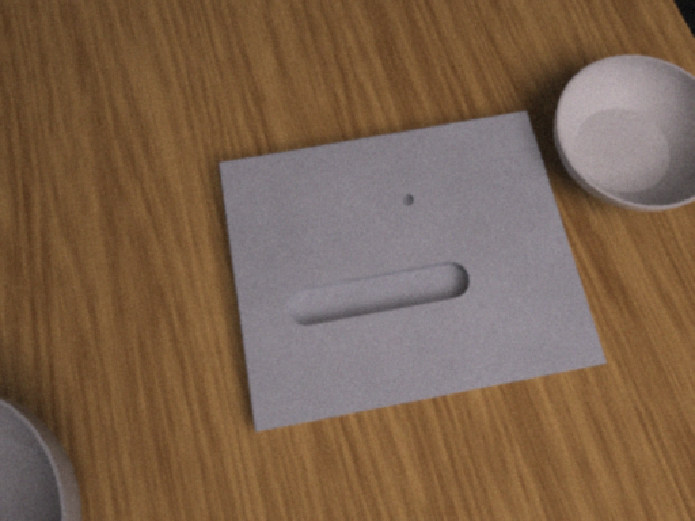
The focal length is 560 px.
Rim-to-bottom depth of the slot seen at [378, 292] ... 0.8 centimetres
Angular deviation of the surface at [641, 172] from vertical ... 90 deg
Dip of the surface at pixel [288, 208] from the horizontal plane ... 0 deg
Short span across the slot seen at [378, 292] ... 2.2 centimetres
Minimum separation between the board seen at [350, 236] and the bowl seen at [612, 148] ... 1.0 centimetres
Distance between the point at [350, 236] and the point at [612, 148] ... 17.6 centimetres
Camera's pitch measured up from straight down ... 17 deg
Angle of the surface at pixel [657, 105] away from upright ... 53 deg
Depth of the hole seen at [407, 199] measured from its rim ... 0.4 centimetres
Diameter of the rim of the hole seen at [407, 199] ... 0.7 centimetres
